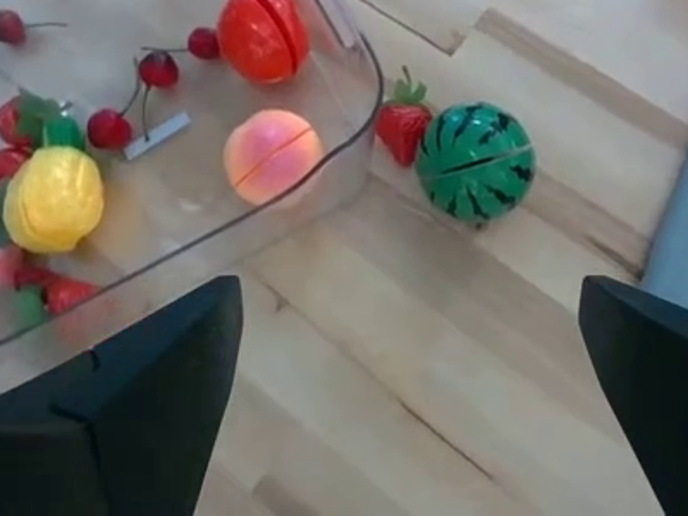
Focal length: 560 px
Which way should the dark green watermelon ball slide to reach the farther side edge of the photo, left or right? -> left
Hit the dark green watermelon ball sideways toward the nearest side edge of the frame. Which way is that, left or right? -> right
